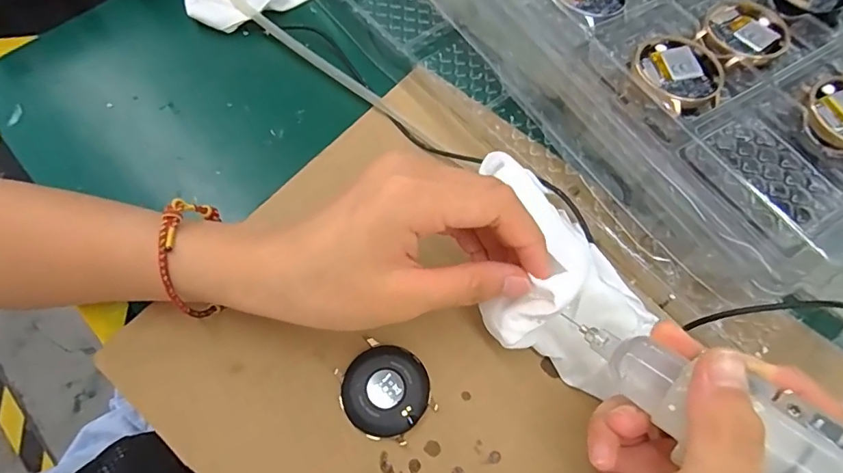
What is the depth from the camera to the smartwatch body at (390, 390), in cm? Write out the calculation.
Opposite edges: (408, 350), (360, 431)
Actual size across the line of sight ≈ 4.7 cm
Size in pixels = sqrt((408 - 360)^2 + (431 - 350)^2) = 94 px
Focal length ≈ 490 px
Depth = focal length * actual size / size in pixels = 490 * 4.7 / 94 = 24.5 cm
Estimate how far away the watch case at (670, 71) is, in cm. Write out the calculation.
Opposite edges: (630, 76), (724, 76)
Actual size across the line of sight ≈ 4.8 cm
Size in pixels = 724 - 630 = 94 px
Depth = focal length * actual size / size in pixels = 490 * 4.8 / 94 = 25.0 cm
